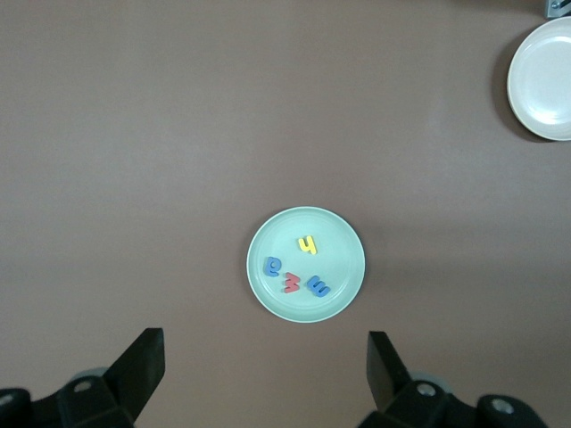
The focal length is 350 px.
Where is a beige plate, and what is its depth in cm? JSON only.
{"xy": [543, 80], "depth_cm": 58.7}
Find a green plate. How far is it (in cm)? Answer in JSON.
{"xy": [332, 239], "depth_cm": 60.2}
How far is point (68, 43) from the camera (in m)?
0.571
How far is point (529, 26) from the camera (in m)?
0.587
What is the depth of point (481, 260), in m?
0.617
